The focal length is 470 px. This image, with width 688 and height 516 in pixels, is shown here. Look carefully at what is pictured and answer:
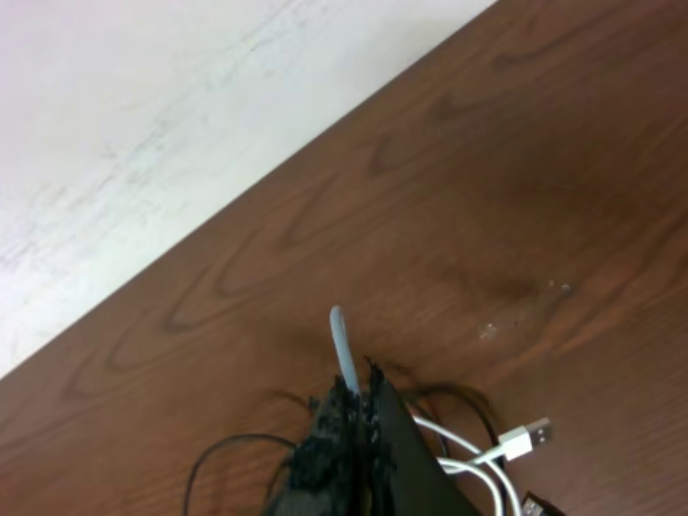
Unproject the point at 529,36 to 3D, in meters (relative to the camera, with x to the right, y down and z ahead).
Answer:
(0.189, -0.226, 0.468)

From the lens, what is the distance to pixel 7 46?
37.7cm

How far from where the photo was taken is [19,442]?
2.207ft

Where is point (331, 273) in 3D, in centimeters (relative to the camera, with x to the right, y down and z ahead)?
(-1.3, 1.6, 49.7)

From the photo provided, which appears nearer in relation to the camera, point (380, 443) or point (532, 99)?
point (380, 443)

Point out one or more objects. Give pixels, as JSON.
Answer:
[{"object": "white cable", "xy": [344, 341]}]

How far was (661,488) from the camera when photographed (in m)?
0.31

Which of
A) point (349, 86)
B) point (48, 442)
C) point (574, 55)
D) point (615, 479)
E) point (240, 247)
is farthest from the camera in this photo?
point (48, 442)

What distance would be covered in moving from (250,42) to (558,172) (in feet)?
1.02

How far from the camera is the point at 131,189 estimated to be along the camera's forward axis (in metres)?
0.54

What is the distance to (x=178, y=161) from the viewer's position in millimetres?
527

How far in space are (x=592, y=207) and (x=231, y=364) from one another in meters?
0.40

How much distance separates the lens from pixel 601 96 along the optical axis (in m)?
0.41

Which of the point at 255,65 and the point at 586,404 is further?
the point at 255,65

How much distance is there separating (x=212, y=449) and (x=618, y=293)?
1.385 ft

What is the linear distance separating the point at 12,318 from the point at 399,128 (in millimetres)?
584

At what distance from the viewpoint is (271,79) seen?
0.48m

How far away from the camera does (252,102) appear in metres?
0.50
